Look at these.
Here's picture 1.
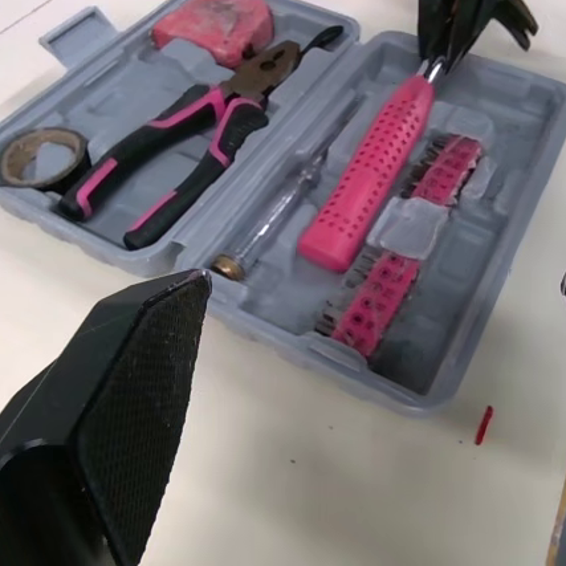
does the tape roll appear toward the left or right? left
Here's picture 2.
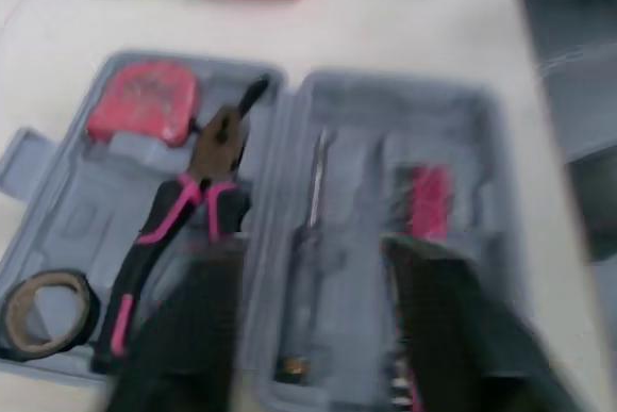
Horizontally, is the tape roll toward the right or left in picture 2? left
